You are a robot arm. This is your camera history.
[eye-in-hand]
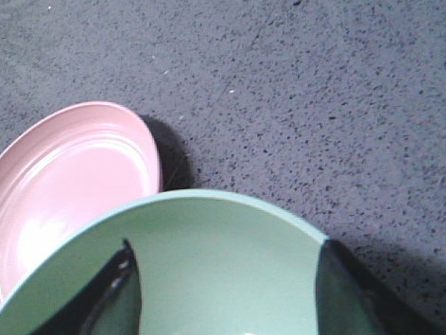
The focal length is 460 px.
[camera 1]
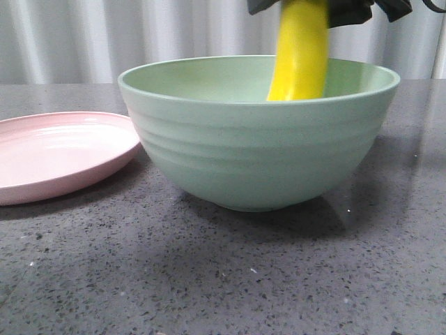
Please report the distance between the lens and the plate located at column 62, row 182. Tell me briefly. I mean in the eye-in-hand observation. 36.9 cm or so.
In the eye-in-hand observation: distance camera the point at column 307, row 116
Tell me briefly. 29.8 cm from the camera.
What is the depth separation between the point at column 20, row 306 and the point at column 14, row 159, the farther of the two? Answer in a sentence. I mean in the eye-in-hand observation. The point at column 14, row 159 is farther by 19.2 cm.
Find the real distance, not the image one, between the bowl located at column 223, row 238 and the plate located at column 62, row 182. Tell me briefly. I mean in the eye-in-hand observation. Looks like 21.9 cm.
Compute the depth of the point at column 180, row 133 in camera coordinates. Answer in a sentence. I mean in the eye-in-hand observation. The camera is 34.0 cm from the point at column 180, row 133.
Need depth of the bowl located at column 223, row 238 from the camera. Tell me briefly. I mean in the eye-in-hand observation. Roughly 19.3 cm.
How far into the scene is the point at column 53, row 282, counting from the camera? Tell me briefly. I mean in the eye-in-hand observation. Approximately 20.4 cm.
